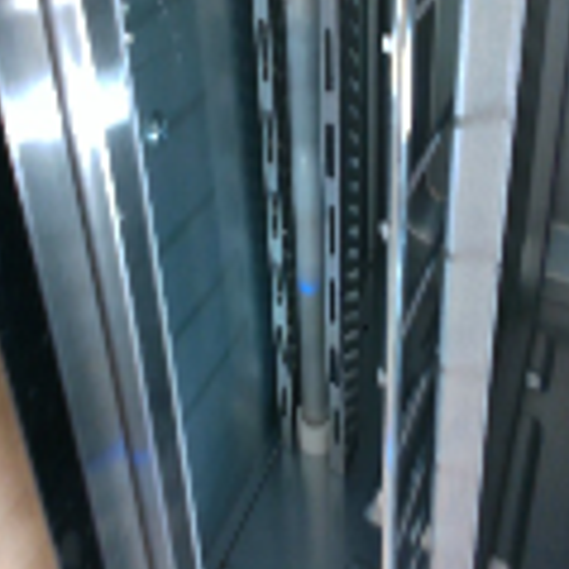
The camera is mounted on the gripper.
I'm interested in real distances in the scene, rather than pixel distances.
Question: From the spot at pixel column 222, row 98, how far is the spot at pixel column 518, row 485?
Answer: 169 mm

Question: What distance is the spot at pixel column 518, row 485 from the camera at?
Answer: 250 mm

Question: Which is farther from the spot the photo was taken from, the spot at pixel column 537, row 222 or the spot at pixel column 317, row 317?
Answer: The spot at pixel column 537, row 222

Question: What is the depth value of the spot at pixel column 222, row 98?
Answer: 208 mm

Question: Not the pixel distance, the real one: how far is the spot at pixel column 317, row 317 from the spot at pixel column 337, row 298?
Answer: 11 mm

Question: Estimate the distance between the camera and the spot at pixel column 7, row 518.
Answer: 163 mm

